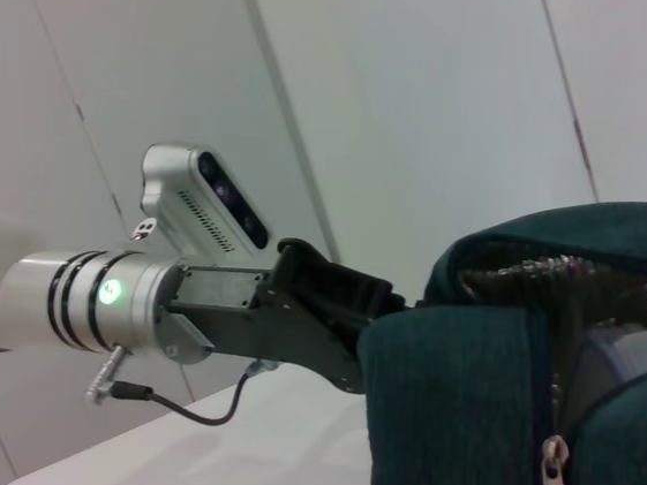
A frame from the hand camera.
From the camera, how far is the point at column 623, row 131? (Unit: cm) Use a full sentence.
The point at column 623, row 131 appears at a camera distance of 59.7 cm.
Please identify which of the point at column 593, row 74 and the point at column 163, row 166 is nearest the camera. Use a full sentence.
Of the two, the point at column 593, row 74 and the point at column 163, row 166, the one nearest the camera is the point at column 163, row 166.
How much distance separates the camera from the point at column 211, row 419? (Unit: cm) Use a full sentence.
The depth of the point at column 211, row 419 is 62.5 cm.
